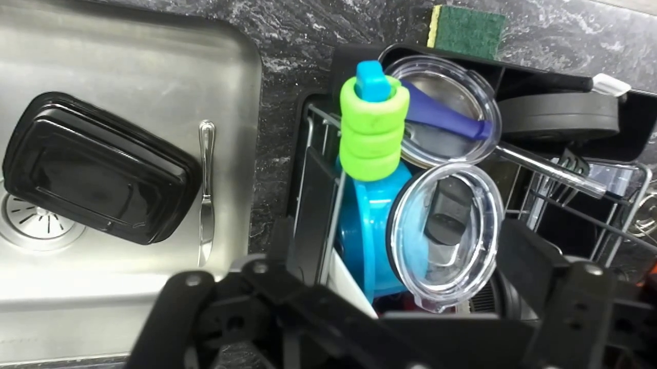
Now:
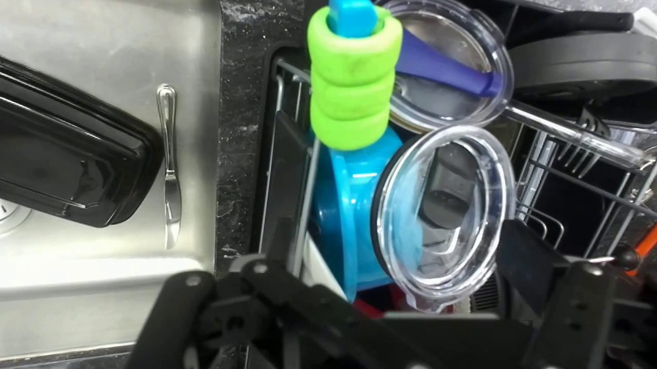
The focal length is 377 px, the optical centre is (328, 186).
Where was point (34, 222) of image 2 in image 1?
[87, 238]
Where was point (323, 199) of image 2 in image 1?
[345, 221]
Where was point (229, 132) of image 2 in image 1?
[264, 163]
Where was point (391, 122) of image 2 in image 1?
[403, 159]
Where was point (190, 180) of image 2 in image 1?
[224, 204]
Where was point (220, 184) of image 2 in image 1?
[254, 207]
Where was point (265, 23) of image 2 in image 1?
[297, 73]
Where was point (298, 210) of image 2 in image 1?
[326, 230]
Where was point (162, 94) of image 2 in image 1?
[203, 128]
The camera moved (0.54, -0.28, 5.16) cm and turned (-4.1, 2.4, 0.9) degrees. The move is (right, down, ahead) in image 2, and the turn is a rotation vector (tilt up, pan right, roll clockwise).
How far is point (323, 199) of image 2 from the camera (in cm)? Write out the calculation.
Same point in image 1: (345, 221)
Lens distortion: small
With the camera's turn undone = (345, 221) rotated by (4.1, -2.4, -0.9) degrees = (329, 194)
Shift in x = 329 − 323 = 6 px, too small to triangulate
Depth by eye ≈ 21.0 cm
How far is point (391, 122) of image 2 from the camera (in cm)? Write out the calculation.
Same point in image 1: (403, 159)
Lens distortion: small
With the camera's turn undone = (403, 159) rotated by (4.1, -2.4, -0.9) degrees = (387, 131)
Shift in y = 131 − 122 = 9 px, too small to triangulate
Depth by eye ≈ 20.0 cm
